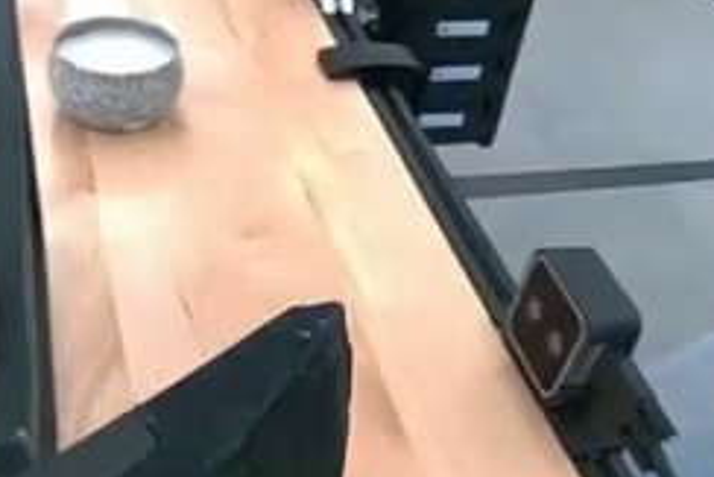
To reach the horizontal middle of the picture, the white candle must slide right.
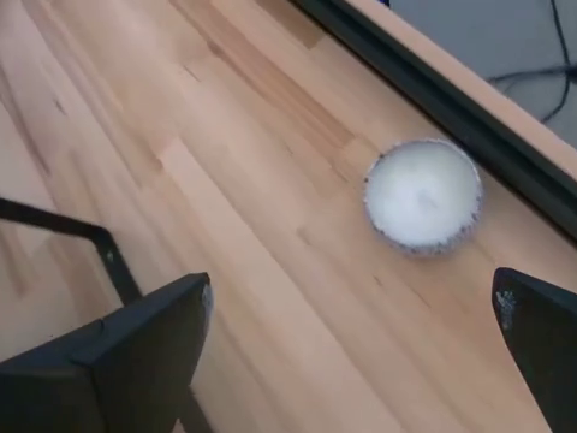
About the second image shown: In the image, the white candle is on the right.
